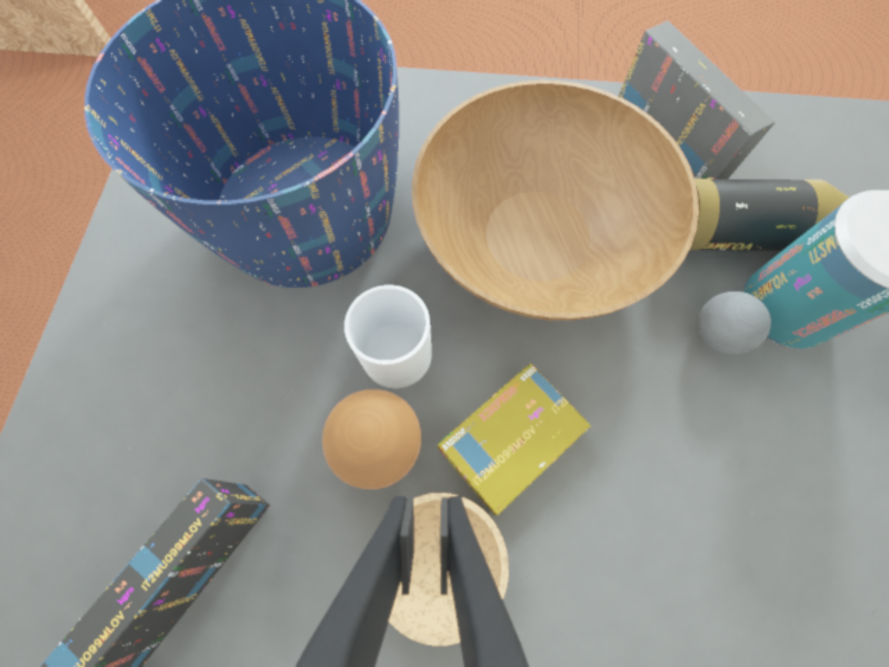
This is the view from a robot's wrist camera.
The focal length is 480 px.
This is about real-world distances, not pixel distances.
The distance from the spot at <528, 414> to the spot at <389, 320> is 131 mm.
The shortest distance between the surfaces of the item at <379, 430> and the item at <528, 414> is 12 mm.
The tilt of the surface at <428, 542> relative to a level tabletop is 0°.
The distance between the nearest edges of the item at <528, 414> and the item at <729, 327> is 116 mm.
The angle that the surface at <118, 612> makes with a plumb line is 90°.
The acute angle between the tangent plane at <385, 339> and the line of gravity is 90°.
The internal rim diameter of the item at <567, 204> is 204 mm.
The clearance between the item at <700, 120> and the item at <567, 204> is 54 mm.
